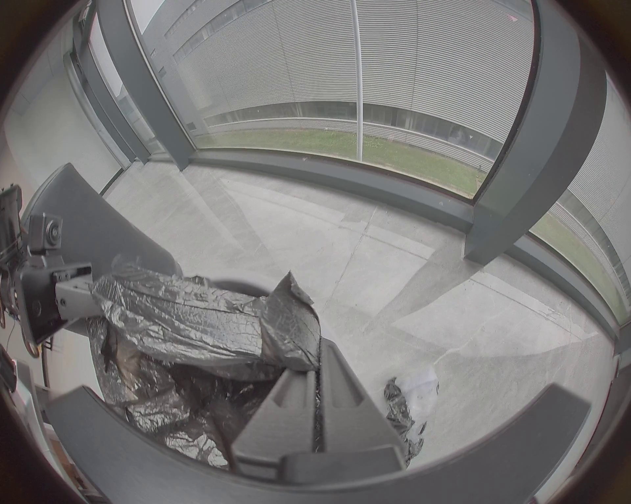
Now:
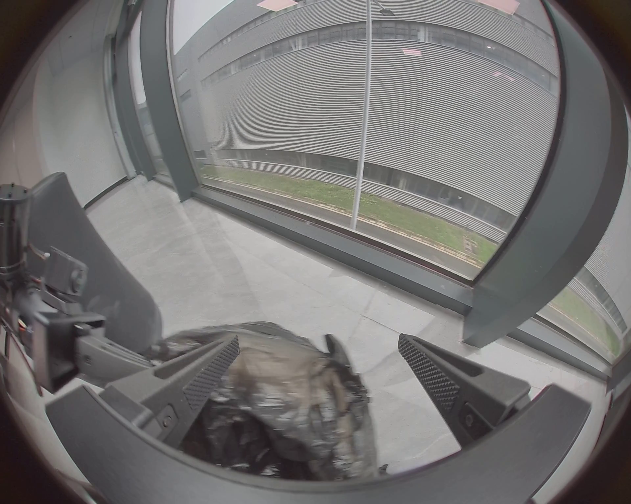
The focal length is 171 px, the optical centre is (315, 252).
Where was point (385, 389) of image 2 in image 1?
[388, 301]
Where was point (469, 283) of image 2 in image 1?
[469, 202]
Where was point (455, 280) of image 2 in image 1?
[454, 199]
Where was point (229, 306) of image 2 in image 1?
[240, 244]
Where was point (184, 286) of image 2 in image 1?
[197, 238]
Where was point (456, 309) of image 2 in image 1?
[457, 226]
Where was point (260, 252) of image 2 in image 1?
[262, 194]
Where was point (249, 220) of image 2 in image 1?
[248, 169]
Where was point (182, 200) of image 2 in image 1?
[182, 169]
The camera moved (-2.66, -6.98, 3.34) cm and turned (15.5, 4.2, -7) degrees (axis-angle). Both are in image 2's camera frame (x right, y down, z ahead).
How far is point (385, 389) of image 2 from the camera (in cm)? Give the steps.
In image 1: (388, 301)
Lens distortion: too large to triangulate
Depth ≈ 27.0 cm
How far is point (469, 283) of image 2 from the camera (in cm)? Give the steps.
In image 1: (469, 202)
Lens distortion: too large to triangulate
Depth ≈ 37.2 cm
